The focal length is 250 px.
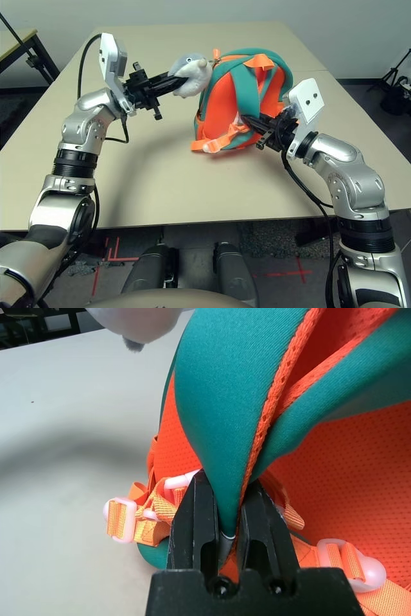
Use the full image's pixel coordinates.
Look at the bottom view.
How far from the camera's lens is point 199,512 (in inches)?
3.34

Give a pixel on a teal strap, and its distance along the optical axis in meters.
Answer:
(231, 392), 0.073 meters

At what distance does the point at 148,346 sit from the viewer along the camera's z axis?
70.7 centimetres

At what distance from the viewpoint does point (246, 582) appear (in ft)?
0.198

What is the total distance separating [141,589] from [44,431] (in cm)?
31.0

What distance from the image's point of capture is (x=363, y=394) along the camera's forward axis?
6.9cm

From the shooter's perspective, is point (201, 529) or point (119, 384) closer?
point (201, 529)

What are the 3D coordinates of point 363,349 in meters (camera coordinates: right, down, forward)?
(0.043, -0.029, 0.066)

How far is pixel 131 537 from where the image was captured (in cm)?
17.4

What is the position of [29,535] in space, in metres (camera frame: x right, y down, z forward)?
(-0.185, 0.080, 0.274)

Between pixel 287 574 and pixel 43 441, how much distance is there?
425mm

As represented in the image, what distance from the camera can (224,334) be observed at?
7.4cm

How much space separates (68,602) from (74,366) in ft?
1.787

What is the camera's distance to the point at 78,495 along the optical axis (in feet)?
1.038

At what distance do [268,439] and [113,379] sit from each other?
0.554m

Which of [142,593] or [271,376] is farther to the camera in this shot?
[142,593]

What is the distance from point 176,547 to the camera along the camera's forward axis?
0.074 metres

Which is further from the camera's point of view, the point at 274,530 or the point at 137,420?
the point at 137,420
